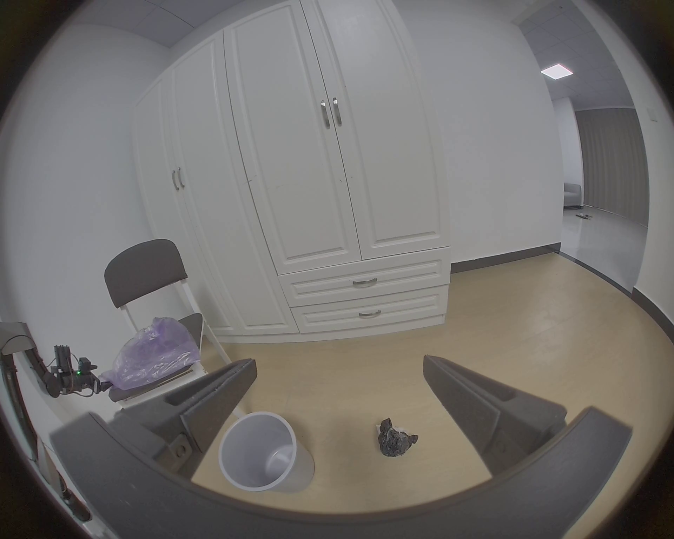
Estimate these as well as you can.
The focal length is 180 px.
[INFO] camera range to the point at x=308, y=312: 917 mm
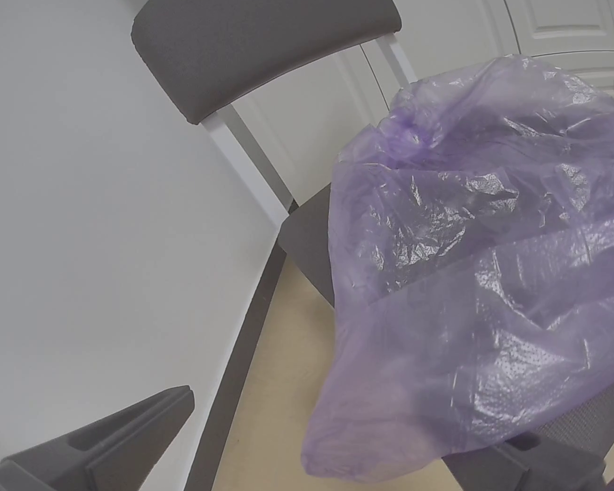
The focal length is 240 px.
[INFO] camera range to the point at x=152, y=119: 649 mm
